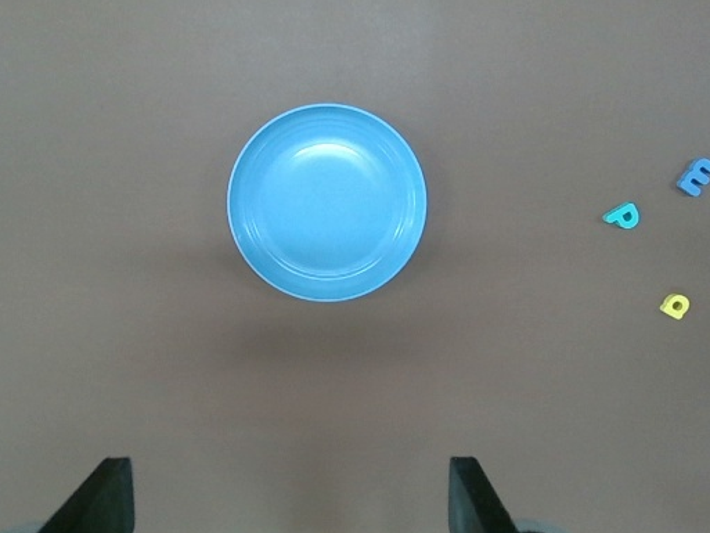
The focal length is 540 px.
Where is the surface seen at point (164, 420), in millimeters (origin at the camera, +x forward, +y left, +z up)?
(603, 219, -176)

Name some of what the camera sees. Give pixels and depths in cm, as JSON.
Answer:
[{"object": "blue plate", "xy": [325, 202], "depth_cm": 54.9}]

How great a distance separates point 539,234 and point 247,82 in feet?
1.114

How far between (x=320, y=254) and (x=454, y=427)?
0.847ft

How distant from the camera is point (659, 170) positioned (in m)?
0.569

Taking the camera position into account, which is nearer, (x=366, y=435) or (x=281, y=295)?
(x=281, y=295)

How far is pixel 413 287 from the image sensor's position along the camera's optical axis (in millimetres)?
582

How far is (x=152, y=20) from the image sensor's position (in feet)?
1.648

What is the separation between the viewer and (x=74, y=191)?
21.11 inches

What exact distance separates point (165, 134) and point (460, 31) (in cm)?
30.8

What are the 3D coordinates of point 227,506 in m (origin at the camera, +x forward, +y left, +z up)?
(0.635, 0.153, -0.288)

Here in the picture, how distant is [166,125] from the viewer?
1.728 ft

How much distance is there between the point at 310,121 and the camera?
0.523m

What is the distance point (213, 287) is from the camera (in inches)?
22.40

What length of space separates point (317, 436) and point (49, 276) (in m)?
0.346

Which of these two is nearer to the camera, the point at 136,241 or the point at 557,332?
the point at 136,241

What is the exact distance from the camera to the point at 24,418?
0.592 meters

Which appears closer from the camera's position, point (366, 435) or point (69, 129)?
point (69, 129)
